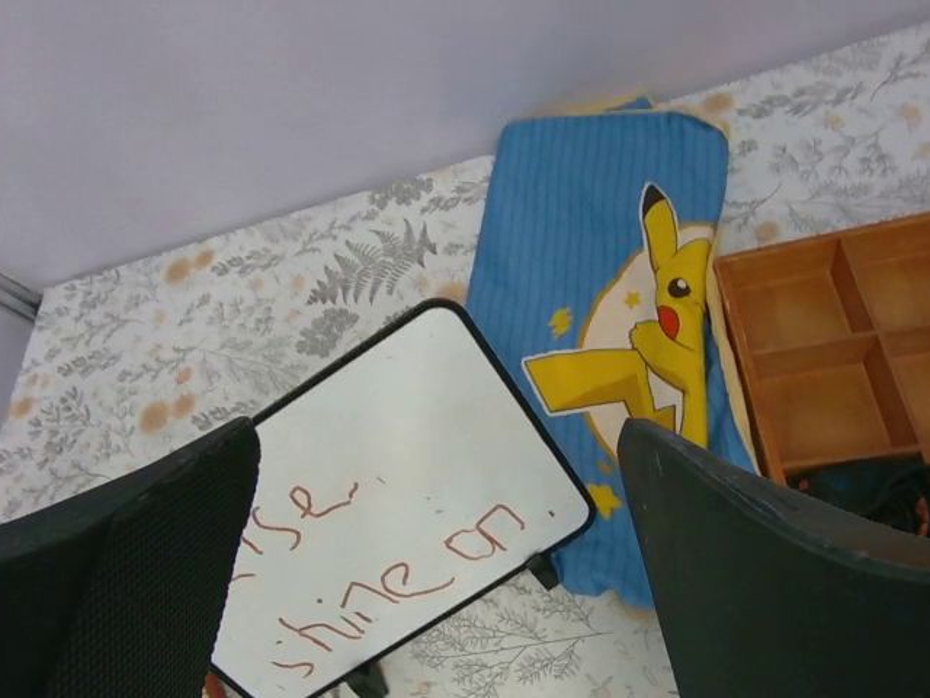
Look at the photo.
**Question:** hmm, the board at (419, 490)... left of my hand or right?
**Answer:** left

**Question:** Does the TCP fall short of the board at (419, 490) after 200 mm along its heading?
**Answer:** no

